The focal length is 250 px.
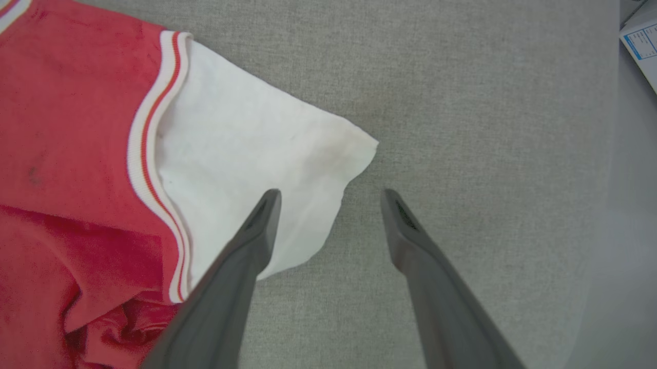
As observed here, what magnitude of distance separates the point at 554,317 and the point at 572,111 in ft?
0.521

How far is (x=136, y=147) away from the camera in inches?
5.17

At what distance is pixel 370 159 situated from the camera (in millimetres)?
159

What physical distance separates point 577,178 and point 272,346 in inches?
10.03

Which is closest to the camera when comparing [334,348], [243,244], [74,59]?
[243,244]

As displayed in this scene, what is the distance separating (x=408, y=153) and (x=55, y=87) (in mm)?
209

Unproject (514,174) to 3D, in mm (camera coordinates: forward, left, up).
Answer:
(173, -130, 5)

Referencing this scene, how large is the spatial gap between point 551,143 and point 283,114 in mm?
189

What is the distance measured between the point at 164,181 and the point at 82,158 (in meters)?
0.045

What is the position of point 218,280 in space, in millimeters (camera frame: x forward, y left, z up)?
(68, 30, -27)

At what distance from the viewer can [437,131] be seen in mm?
163

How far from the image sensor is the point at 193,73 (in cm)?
14.1

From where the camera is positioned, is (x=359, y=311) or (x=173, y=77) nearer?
(x=173, y=77)

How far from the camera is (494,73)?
16.5 centimetres

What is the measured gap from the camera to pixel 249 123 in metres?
0.148

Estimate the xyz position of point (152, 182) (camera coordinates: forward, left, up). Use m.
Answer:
(0.133, 0.094, 0.000)

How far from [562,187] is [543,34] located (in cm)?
11.1

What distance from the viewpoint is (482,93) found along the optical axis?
0.165 metres

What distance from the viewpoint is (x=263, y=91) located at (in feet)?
0.487

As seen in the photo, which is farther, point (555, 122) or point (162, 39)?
point (555, 122)

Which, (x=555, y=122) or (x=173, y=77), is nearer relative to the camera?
(x=173, y=77)

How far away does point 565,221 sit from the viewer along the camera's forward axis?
0.183 m

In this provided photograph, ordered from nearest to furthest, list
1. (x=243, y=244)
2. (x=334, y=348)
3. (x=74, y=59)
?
1. (x=243, y=244)
2. (x=74, y=59)
3. (x=334, y=348)
